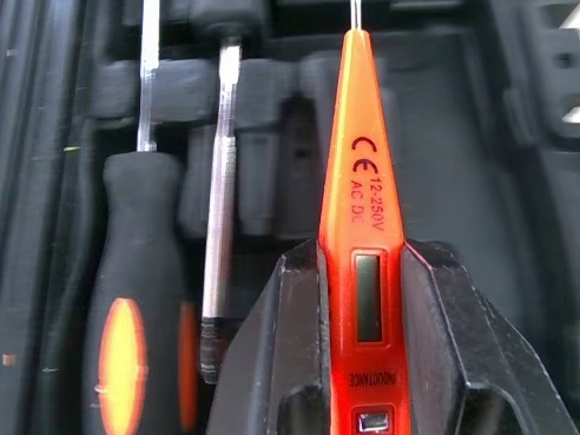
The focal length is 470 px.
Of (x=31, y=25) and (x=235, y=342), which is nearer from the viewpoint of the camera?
(x=235, y=342)

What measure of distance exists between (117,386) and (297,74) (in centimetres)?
8.6

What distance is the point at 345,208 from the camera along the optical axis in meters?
0.093

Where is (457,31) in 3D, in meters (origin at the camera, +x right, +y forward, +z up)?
(0.049, 0.135, 0.055)

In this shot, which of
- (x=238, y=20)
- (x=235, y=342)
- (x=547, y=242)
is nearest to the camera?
(x=235, y=342)

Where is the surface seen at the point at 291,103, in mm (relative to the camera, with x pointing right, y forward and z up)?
(1, 122, 30)

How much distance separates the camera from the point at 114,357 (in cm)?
10.2

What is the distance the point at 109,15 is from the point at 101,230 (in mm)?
63

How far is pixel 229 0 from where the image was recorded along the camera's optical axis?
12.7cm

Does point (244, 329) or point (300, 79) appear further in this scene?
point (300, 79)

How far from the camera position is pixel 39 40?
12.7 centimetres

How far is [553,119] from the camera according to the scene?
10.6cm

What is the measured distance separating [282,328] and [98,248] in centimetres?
6.7

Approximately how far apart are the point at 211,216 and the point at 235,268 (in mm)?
14

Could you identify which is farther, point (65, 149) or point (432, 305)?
point (65, 149)

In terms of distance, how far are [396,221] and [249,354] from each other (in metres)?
0.044

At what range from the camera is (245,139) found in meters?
0.120

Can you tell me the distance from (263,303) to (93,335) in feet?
0.162

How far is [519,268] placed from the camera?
11.5cm

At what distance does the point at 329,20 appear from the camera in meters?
0.137

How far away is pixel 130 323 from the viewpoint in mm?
104

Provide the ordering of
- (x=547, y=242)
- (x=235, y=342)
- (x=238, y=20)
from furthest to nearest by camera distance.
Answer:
(x=238, y=20) → (x=547, y=242) → (x=235, y=342)

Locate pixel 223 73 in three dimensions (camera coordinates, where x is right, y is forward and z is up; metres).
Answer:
(-0.017, 0.125, 0.038)
